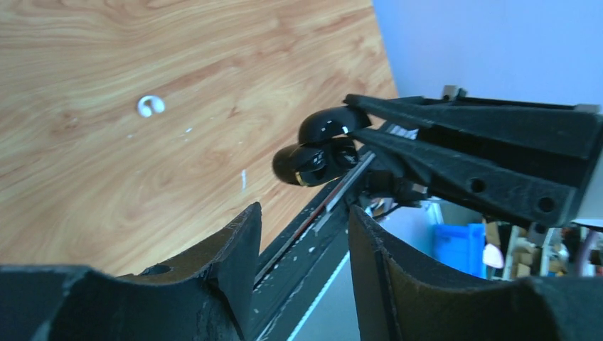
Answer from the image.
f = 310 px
Is it the case that the spot at pixel x=288, y=322 lies farther from the camera than the spot at pixel x=408, y=324?
1. Yes 2. No
Answer: 1
The spot at pixel x=170, y=24 from the spot at pixel x=550, y=158, distance?
1. 40.5cm 2. 80.4cm 3. 20.3cm
Answer: 1
From where the camera stands, is the spot at pixel x=452, y=136 or the spot at pixel x=115, y=56 closer?
1. the spot at pixel x=115, y=56 2. the spot at pixel x=452, y=136
Answer: 2
Along the viewing direction, how far away is the spot at pixel x=550, y=158?
1. 45.4cm 2. 26.9cm 3. 15.9cm 4. 9.4cm
Answer: 3
Give me the depth of the spot at pixel x=584, y=25.
1. 33.3cm 2. 102.3cm 3. 19.0cm 4. 58.4cm
Answer: 4
The spot at pixel x=452, y=136 from the spot at pixel x=584, y=25, distance?
1. 39.6cm 2. 65.5cm
Answer: 2
depth from camera for the spot at pixel x=170, y=24
1. 22.4cm 2. 13.4cm 3. 37.4cm 4. 8.0cm
Answer: 3
The spot at pixel x=115, y=56 is how far from the spot at pixel x=408, y=324?
1. 8.1cm 2. 17.7cm 3. 83.6cm 4. 38.4cm
Answer: 4
